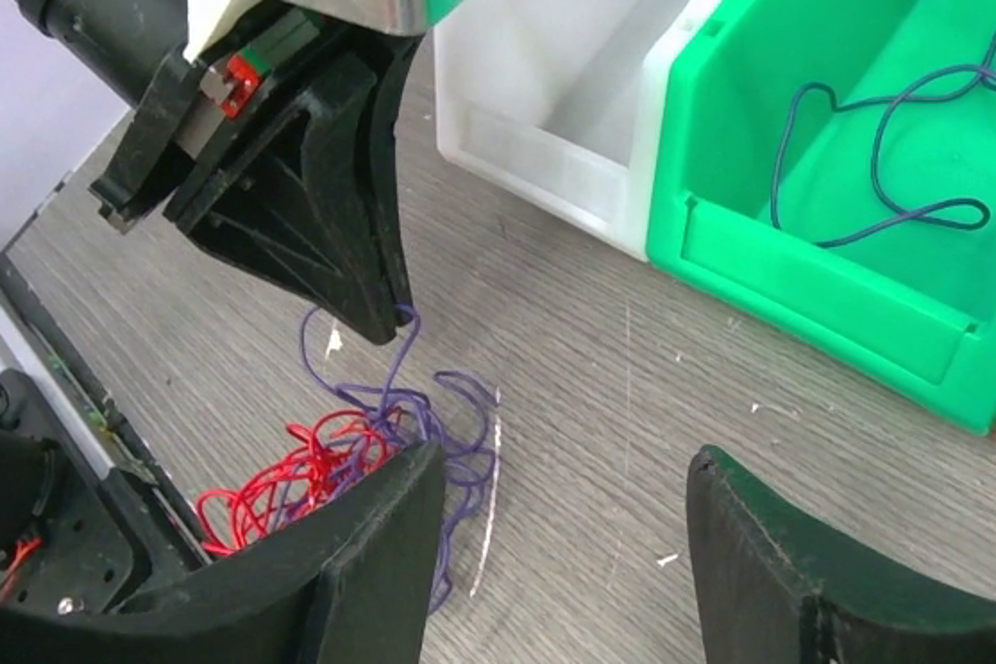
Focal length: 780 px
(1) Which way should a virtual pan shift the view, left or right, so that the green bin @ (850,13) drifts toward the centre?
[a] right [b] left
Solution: [a]
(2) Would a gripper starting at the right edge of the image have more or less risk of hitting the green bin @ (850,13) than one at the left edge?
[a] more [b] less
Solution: [a]
